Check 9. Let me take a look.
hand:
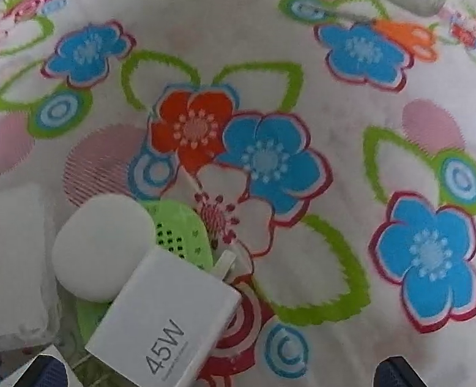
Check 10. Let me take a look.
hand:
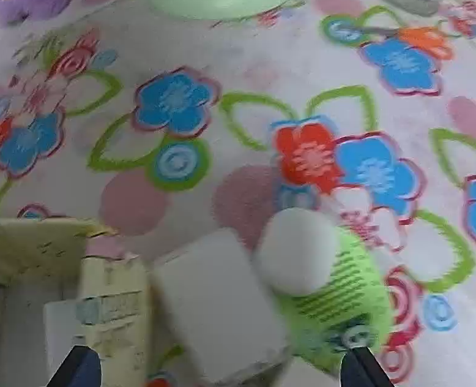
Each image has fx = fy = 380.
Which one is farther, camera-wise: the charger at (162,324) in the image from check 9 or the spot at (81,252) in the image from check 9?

the spot at (81,252) in the image from check 9

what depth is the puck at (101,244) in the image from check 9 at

171 mm or so.

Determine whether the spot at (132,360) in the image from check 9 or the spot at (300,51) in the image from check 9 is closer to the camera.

Looks like the spot at (132,360) in the image from check 9.

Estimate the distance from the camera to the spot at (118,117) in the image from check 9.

Roughly 241 mm.

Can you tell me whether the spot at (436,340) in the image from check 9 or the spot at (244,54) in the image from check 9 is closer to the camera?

That would be the spot at (436,340) in the image from check 9.

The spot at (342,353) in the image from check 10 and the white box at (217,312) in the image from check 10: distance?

I'd say 82 mm.

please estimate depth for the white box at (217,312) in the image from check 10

It's about 202 mm away.

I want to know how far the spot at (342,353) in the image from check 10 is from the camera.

Around 207 mm.

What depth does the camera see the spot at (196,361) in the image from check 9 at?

The depth is 140 mm.

